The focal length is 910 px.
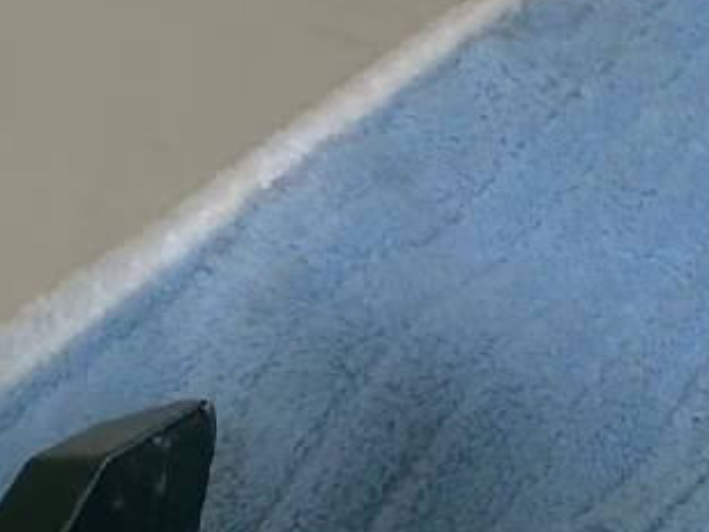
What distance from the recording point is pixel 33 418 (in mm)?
111

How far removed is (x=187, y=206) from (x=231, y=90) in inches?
2.06

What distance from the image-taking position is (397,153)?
136 millimetres

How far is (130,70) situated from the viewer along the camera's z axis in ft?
0.637

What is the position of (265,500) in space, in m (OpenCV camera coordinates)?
(-0.010, 0.027, 0.104)

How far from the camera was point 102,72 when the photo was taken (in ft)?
0.640

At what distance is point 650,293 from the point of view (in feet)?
0.386

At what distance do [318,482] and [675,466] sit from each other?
1.64 inches

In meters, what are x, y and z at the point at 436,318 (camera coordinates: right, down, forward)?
(0.011, 0.007, 0.117)

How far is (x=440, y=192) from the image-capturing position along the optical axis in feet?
0.427

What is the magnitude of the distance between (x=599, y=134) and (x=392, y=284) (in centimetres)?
4.1

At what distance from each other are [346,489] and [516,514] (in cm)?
2.0

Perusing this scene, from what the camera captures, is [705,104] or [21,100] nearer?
[705,104]

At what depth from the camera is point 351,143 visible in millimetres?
139

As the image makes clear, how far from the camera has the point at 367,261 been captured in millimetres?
124

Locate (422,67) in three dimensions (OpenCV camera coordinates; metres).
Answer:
(0.011, -0.031, 0.148)

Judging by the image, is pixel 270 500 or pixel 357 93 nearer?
pixel 270 500

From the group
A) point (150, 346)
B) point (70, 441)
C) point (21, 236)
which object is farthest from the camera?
point (21, 236)

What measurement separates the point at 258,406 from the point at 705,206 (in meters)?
0.067

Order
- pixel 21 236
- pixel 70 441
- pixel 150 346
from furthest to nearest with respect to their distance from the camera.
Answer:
pixel 21 236, pixel 150 346, pixel 70 441

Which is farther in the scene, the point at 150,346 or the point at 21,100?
the point at 21,100

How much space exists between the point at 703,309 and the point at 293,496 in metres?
0.058

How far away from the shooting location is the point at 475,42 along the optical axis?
0.149m
